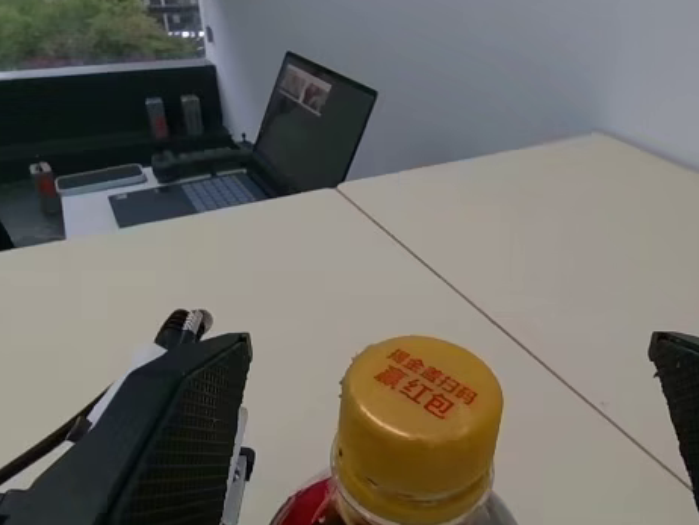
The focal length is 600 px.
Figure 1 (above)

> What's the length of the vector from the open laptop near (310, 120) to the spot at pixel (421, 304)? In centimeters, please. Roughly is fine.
60
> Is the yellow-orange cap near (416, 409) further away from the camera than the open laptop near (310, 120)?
No
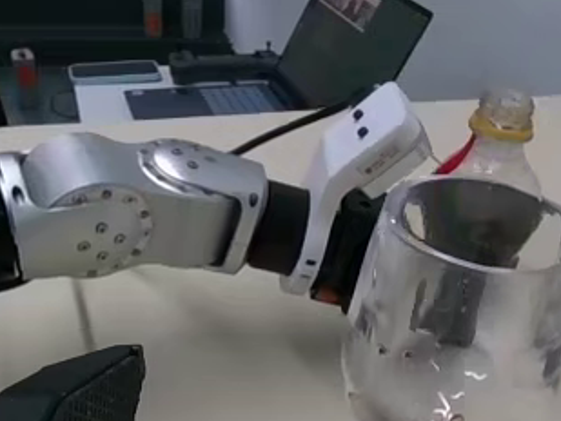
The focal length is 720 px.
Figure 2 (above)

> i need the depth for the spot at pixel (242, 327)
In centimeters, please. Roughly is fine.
43
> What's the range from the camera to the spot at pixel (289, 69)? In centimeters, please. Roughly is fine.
114
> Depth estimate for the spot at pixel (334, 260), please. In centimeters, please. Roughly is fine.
37
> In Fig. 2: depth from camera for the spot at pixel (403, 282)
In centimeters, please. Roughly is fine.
20
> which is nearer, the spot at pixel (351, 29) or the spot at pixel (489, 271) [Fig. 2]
spot at pixel (489, 271)
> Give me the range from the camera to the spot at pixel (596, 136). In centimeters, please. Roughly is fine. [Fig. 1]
82
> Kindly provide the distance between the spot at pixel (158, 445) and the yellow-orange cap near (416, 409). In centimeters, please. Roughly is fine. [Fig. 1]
4
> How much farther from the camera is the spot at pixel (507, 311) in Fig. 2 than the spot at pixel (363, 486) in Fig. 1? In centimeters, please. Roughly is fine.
10
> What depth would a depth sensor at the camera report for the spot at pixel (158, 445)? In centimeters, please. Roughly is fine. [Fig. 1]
7
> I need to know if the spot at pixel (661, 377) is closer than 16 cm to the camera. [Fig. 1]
Yes
